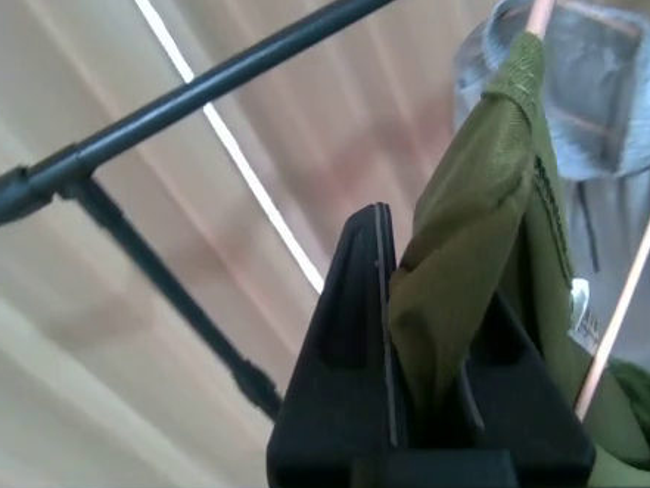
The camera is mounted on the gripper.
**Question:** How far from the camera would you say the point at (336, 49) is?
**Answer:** Roughly 67cm.

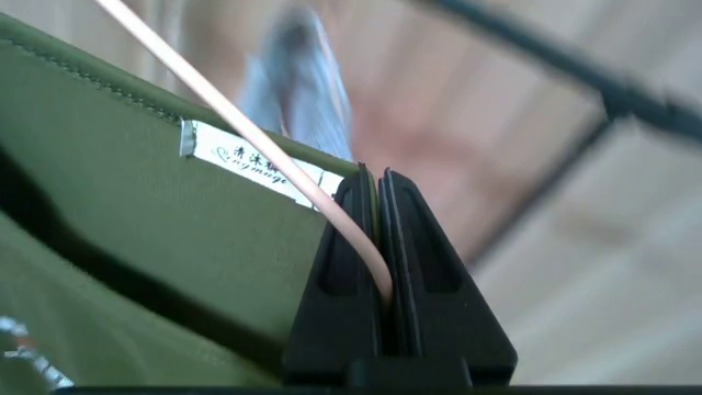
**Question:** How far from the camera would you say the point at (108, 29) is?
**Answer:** Roughly 64cm.

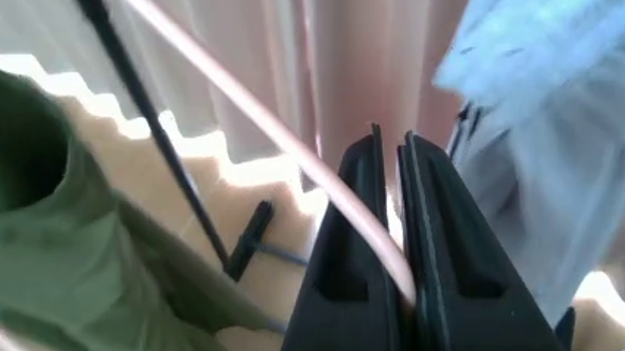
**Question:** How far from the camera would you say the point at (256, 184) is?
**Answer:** Roughly 117cm.

